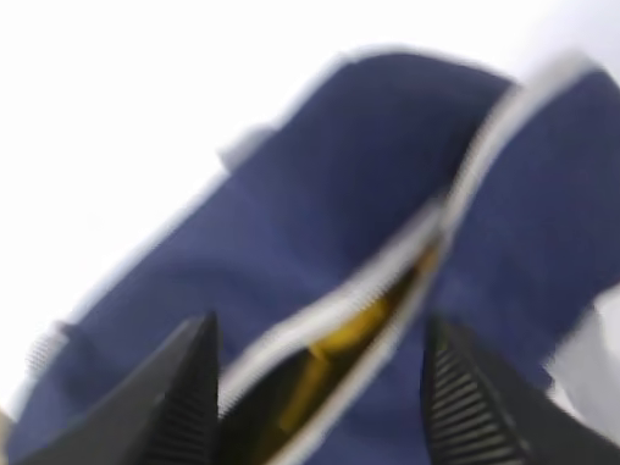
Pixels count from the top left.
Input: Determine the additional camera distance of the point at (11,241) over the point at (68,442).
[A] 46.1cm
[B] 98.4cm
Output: [A]
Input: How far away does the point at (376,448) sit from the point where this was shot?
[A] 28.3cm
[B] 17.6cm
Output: [B]
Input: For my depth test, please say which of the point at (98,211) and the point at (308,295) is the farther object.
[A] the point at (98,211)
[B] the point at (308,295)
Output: [A]
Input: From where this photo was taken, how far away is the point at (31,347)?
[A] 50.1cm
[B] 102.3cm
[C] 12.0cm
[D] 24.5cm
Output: [A]
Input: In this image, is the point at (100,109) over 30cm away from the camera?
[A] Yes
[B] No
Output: [A]
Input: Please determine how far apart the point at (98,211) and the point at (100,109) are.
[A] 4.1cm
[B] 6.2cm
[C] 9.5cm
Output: [C]
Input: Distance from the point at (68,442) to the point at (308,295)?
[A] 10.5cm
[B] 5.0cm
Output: [A]
